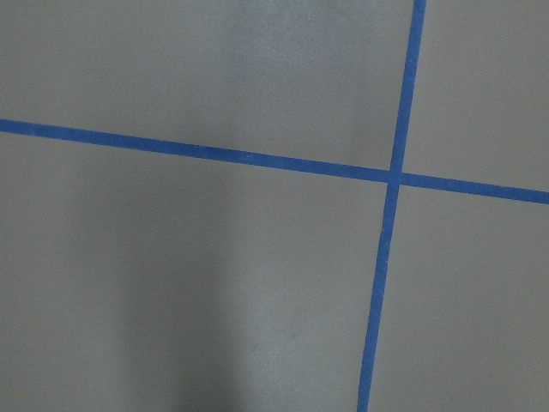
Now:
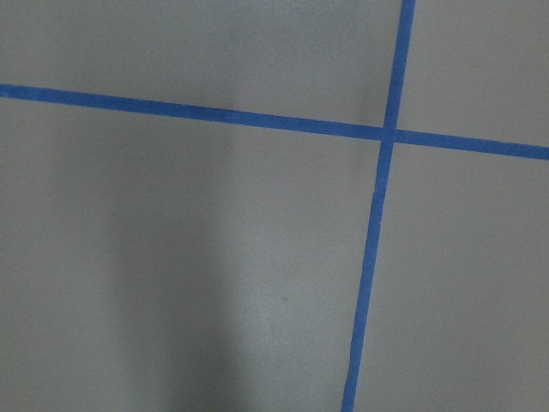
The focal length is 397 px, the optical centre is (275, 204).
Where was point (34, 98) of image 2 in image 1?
[61, 137]
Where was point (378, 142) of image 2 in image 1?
[385, 184]
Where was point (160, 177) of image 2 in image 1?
[177, 214]
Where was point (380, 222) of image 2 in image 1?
[387, 261]
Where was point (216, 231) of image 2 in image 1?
[228, 267]
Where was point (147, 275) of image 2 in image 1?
[159, 309]
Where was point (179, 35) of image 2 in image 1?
[200, 83]
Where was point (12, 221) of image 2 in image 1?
[31, 254]
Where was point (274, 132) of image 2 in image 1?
[287, 173]
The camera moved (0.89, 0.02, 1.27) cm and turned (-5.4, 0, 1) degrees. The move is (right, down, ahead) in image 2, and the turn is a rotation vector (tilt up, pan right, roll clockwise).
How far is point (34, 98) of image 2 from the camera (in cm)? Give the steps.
Match in image 1: (61, 137)
Lens distortion: small
Without the rotation = (61, 137) rotated by (5.4, 0, -1) degrees = (55, 102)
Shift in x = 55 - 34 = 21 px
Pixels from centre = 55 - 275 = -220 px
Depth = (focal length × move right - pixels from centre × move ahead) / shift = (397 × 0.89 - (-220) × 1.27) / 21 = (353.33 - (-279.4)) / 21 = 632.73 / 21 = 30.1 cm
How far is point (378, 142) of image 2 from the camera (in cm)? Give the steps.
Match in image 1: (385, 184)
Lens distortion: small
Without the rotation = (385, 184) rotated by (5.4, 0, -1) degrees = (385, 144)
Shift in x = 385 - 378 = 7 px, too small to triangulate
Depth by eye ≈ 30.7 cm
